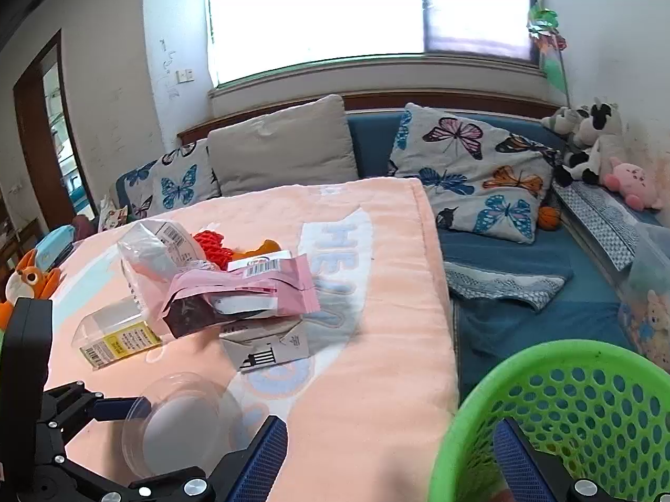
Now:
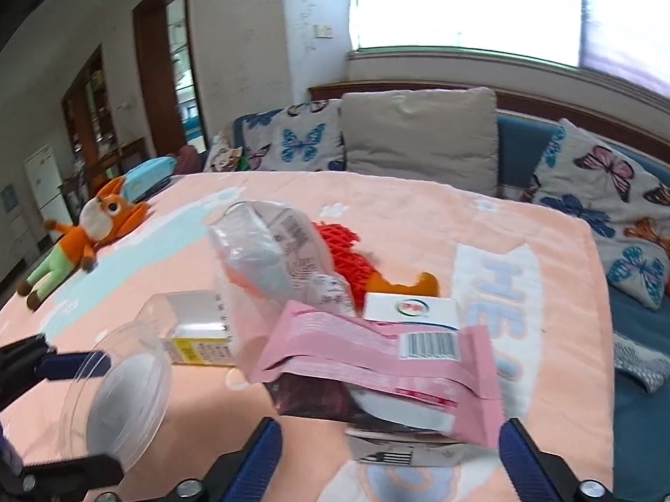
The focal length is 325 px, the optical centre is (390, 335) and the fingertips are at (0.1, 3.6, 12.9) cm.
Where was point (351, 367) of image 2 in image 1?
[209, 286]
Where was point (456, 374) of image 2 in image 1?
[276, 276]
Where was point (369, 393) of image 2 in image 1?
[221, 298]
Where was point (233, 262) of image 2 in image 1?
[135, 259]
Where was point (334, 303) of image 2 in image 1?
[204, 270]
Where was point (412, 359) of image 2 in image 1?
[249, 276]
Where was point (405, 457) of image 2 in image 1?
[269, 355]
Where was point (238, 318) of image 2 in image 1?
[145, 294]
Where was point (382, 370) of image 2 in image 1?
[229, 284]
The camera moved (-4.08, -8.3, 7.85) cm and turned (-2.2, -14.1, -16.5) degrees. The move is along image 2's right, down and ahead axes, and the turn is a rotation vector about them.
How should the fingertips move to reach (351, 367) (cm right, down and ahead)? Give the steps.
Same point in image 1: (209, 286)
Lens distortion: too large to triangulate
Depth by eye ≈ 14.2 cm
Right of the camera = (x - centre x) · depth / focal length = (351 - 390) · 14.2 / 325 = -1.7 cm
Down from the camera = (y - centre y) · depth / focal length = (367 - 335) · 14.2 / 325 = 1.4 cm
From the fingertips = (right, down, depth) - fingertips = (-1.7, 1.4, 14.2) - (0.1, 3.6, 12.9) = (-1.8, -2.2, 1.3) cm
Between the fingers? no
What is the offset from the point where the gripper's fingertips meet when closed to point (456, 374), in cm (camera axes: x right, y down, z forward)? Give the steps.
Same point in image 1: (276, 276)
Lens distortion: small
Without the rotation = (276, 276) rotated by (2.2, 14.1, 16.5) degrees = (381, 248)
Parallax in y = 248 - 374 = -126 px
Pixels from centre = 248 - 335 = -87 px
Depth = (focal length · move down - pixels from centre · move ahead) / parallax = (325 · (-8.3) - (-87) · 7.85) / (-126) = (-2697.5 - (-682.95)) / (-126) = -2014.55 / (-126) = 16.0 cm
Right of the camera = (x - centre x) · depth / focal length = (456 - 390) · 16.0 / 325 = 3.2 cm
Down from the camera = (y - centre y) · depth / focal length = (374 - 335) · 16.0 / 325 = 1.9 cm
From the fingertips = (right, down, depth) - fingertips = (3.2, 1.9, 16.0) - (0.1, 3.6, 12.9) = (3.1, -1.7, 3.1) cm
Between the fingers? no
